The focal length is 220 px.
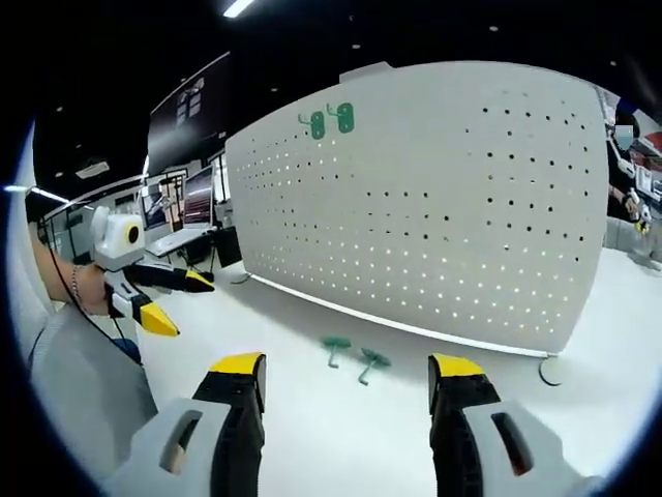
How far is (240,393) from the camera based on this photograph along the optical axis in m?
0.062

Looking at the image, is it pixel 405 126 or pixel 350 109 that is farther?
pixel 350 109

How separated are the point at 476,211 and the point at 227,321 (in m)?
0.446

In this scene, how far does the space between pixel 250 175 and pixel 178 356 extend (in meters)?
0.387

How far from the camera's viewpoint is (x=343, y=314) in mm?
380

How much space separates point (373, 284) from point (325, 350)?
0.124 m

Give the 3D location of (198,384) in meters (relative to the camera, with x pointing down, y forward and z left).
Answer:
(0.183, 0.217, 0.205)

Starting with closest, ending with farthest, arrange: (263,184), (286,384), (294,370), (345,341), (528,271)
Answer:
(528,271) → (286,384) → (294,370) → (345,341) → (263,184)

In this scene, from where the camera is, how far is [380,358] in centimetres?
25.7

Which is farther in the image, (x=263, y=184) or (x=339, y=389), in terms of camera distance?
(x=263, y=184)

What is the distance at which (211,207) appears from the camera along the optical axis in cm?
69.2

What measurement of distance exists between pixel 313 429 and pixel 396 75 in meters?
0.419

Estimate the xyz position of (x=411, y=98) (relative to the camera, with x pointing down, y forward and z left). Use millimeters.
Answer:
(-186, 204, -81)

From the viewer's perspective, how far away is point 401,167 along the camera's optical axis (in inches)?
9.68

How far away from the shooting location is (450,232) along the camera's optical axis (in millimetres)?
238

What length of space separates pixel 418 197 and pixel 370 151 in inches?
3.37

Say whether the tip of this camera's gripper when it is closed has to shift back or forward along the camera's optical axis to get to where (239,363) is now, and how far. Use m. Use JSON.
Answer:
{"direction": "back", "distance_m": 0.045}

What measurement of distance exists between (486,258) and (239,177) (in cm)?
50.8

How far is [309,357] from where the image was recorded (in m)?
0.284

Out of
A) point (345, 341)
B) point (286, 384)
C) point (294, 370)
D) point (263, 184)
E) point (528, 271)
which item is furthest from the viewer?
point (263, 184)

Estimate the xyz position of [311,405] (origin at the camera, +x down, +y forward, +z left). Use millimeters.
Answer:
(173, 206, 36)

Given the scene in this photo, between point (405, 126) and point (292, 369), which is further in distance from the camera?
point (292, 369)

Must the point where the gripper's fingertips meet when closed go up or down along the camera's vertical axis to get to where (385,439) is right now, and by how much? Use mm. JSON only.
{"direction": "down", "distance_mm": 129}

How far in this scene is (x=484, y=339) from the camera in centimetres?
24.7

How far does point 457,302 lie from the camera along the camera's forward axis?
10.22 inches

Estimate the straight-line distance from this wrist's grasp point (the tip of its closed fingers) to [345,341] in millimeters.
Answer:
181

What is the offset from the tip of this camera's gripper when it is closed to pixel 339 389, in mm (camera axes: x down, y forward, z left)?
(107, 100, 16)
